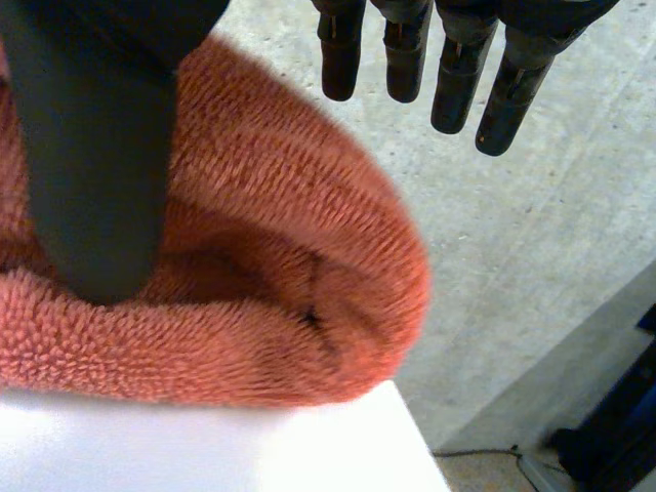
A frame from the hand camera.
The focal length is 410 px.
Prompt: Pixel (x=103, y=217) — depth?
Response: Pixel (x=103, y=217) is at a depth of 7.3cm.

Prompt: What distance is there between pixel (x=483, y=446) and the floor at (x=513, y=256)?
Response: A straight line from pixel (x=483, y=446) to the floor at (x=513, y=256) would be 67.6cm long.

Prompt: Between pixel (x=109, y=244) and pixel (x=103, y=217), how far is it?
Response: The segment joining pixel (x=103, y=217) and pixel (x=109, y=244) has a length of 0.6cm.

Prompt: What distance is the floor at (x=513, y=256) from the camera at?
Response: The floor at (x=513, y=256) appears at a camera distance of 77.7cm.

